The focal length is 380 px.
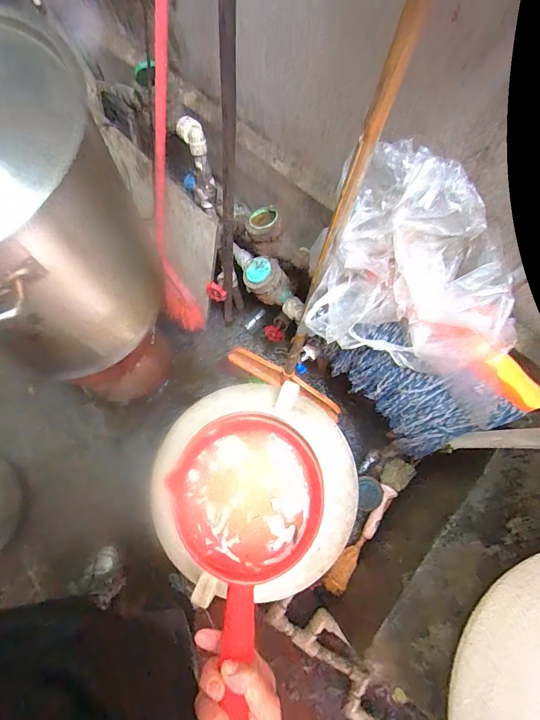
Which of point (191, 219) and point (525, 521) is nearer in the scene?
point (525, 521)

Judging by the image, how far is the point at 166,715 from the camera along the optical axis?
51.4 centimetres

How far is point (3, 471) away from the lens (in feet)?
3.244

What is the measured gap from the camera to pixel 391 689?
1.969ft

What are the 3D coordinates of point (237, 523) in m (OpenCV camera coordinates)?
(-0.043, 0.218, 0.500)

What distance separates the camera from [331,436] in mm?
656

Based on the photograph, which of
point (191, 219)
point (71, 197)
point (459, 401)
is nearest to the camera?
point (71, 197)

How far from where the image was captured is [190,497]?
0.515 meters

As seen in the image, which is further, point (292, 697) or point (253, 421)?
point (292, 697)

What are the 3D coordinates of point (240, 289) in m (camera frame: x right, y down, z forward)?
(-0.083, -0.199, 1.060)

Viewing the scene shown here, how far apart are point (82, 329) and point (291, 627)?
772mm

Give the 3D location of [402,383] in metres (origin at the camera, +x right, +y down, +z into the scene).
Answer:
(0.222, 0.039, 0.631)

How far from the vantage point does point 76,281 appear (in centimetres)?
49.5

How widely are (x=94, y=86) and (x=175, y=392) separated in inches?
29.68

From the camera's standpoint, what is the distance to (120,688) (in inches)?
21.58

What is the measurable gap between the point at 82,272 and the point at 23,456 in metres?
0.761

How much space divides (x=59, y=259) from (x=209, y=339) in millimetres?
677

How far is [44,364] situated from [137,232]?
26.3 cm

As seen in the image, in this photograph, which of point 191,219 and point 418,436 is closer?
point 418,436

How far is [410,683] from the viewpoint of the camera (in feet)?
1.968

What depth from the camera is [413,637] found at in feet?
2.019

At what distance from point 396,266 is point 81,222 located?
0.416 meters

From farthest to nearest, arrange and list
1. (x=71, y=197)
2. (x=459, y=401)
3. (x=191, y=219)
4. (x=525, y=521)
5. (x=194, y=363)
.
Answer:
(x=194, y=363)
(x=191, y=219)
(x=525, y=521)
(x=459, y=401)
(x=71, y=197)
